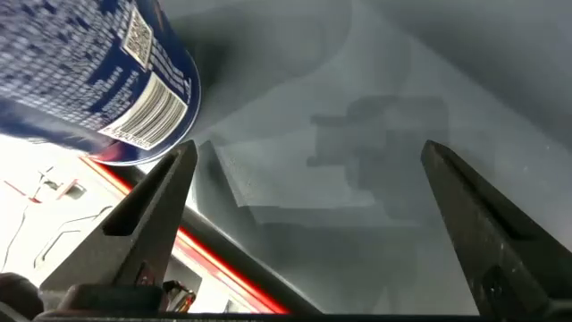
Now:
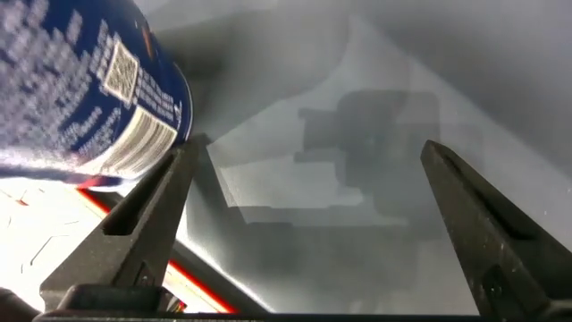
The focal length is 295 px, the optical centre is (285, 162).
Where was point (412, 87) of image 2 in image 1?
[420, 93]
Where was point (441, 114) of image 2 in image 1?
[448, 120]
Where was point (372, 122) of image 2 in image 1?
[380, 127]
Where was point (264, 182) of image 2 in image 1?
[276, 183]
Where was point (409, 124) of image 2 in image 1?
[417, 129]
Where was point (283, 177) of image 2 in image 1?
[295, 179]
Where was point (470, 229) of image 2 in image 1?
on the gripper
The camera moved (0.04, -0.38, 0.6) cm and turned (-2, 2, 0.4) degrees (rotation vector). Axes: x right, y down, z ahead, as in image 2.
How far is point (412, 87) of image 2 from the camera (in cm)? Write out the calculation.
Match in image 1: (420, 93)
Lens distortion: small
Corrected for the turn = (420, 93) rotated by (2, -2, -0.4) degrees = (408, 82)
Parallax in y = 82 − 87 = -5 px, too small to triangulate
Depth by eye ≈ 14.9 cm
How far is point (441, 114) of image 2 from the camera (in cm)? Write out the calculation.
Match in image 1: (448, 120)
Lens distortion: small
Corrected for the turn = (448, 120) rotated by (2, -2, -0.4) degrees = (435, 109)
Parallax in x = 435 − 441 = -6 px, too small to triangulate
Depth by eye ≈ 14.8 cm
